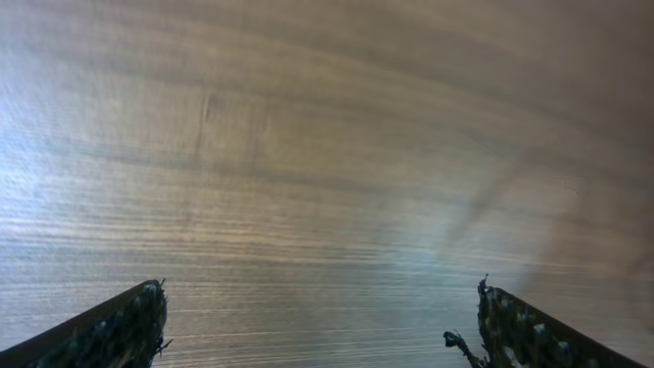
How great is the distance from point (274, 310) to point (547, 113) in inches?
12.41

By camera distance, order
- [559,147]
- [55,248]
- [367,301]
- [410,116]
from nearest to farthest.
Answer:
1. [55,248]
2. [367,301]
3. [410,116]
4. [559,147]

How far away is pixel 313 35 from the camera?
0.240 m

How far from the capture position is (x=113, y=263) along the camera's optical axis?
183 millimetres

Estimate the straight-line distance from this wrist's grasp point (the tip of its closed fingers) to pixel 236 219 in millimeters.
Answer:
128

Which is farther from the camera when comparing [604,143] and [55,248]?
[604,143]

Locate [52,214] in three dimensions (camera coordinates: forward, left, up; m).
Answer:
(0.175, 0.147, -0.016)

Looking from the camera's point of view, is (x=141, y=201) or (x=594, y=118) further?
(x=594, y=118)

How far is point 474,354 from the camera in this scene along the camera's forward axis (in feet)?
0.881

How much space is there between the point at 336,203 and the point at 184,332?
0.406 ft

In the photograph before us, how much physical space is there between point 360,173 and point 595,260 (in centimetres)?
27.8

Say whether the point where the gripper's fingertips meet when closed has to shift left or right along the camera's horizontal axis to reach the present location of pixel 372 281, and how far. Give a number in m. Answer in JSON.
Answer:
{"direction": "right", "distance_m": 0.033}

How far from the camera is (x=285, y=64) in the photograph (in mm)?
230

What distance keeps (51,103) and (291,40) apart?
5.84 inches

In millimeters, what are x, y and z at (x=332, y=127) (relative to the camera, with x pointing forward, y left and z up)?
(239, -3, 42)

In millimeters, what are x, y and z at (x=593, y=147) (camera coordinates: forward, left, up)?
(348, -282, 40)

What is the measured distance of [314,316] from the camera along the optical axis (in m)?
0.222

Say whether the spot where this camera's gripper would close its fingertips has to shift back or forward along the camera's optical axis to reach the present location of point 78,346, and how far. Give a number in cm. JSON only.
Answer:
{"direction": "back", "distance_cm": 3.2}

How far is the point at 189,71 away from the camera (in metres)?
0.207

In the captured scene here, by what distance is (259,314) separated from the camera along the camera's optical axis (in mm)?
209

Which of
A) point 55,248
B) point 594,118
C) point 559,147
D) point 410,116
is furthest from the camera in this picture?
point 594,118

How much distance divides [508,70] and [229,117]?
26.2cm

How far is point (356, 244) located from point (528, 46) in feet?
0.879

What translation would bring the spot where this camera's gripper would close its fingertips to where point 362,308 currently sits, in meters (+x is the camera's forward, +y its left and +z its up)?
(0.140, -0.025, -0.054)

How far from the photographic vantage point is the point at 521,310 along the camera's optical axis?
0.078 metres

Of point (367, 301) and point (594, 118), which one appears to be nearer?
point (367, 301)

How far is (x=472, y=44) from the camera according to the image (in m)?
0.297
